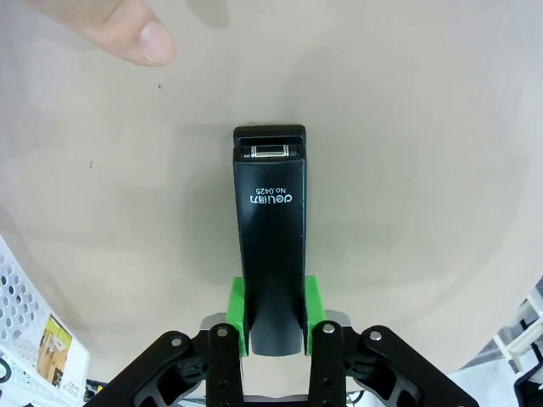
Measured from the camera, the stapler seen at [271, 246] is 11.7 cm away.
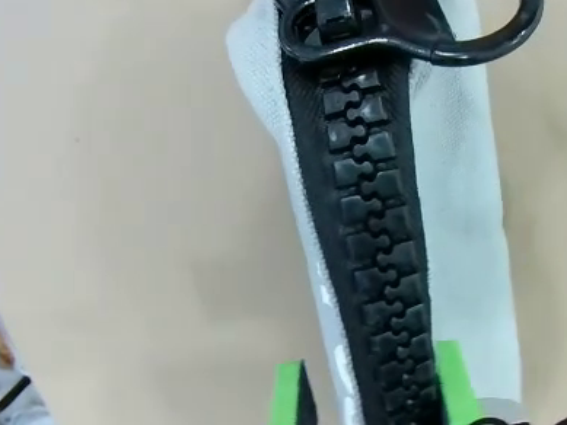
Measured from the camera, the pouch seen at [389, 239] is 11.5 cm away.
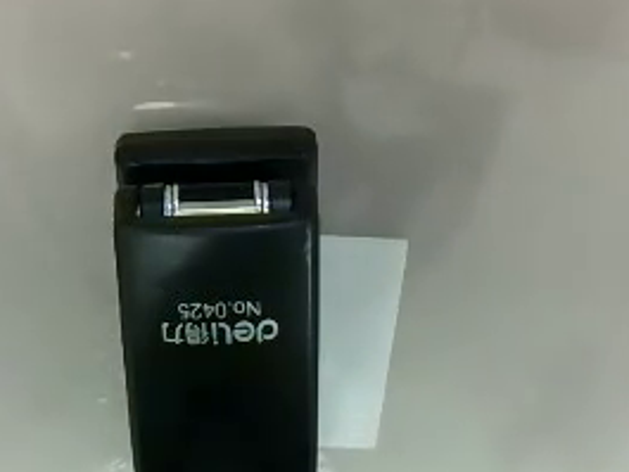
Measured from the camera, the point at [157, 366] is 10.9 cm away.
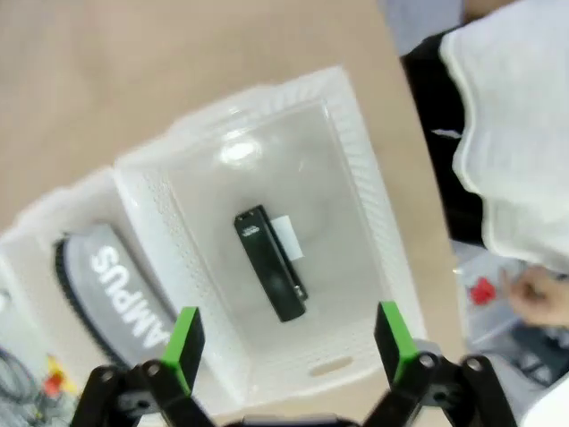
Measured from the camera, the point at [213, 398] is 34.0 cm away.
